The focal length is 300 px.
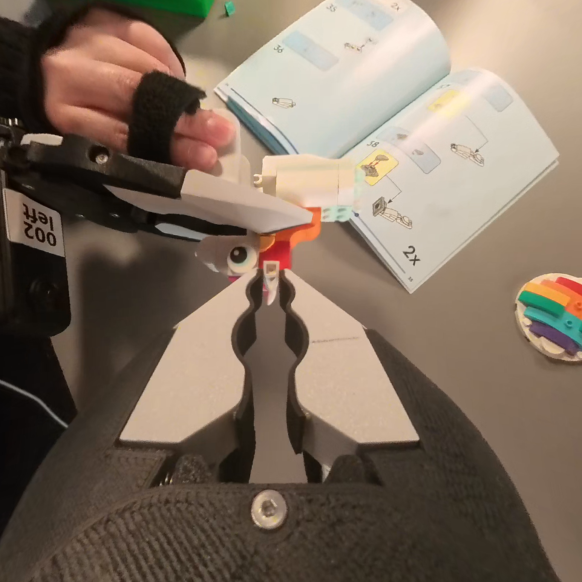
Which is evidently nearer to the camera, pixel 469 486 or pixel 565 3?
pixel 469 486

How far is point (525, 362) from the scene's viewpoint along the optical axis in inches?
8.96

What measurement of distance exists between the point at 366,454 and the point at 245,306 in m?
0.061

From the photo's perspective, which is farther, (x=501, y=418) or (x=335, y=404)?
(x=501, y=418)

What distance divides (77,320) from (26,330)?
0.073 m

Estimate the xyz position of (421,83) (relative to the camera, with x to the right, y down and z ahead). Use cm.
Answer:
(11.0, -17.7, 27.4)

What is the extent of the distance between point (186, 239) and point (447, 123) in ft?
0.733

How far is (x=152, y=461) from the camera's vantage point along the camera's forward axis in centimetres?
5.8

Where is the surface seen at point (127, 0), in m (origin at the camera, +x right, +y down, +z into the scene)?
(-0.161, -0.280, 0.292)

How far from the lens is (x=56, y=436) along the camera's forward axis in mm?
229

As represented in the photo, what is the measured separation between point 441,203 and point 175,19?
0.995ft

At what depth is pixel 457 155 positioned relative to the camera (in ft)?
0.817

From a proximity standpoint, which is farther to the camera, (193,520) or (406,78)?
(406,78)

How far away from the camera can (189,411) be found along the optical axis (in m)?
0.068

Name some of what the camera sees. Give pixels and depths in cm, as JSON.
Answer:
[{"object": "eye", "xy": [241, 256], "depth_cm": 15.6}, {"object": "model", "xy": [305, 179], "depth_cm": 16.0}, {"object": "open instruction booklet", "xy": [380, 94], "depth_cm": 26.2}, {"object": "grey table", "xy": [497, 426], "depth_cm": 21.6}, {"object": "round rainbow lego disc", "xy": [564, 317], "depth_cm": 22.6}]

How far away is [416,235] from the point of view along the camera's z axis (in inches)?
9.44

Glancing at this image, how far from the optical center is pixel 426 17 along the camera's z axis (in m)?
0.270

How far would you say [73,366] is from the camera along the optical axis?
21.3 cm
